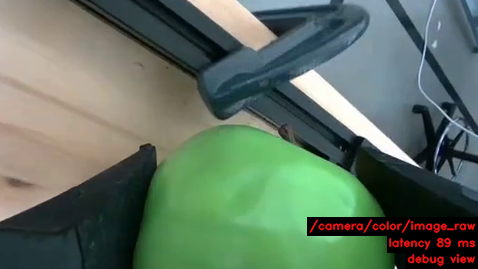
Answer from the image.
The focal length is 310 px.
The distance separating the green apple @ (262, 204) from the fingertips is 0.035 m.
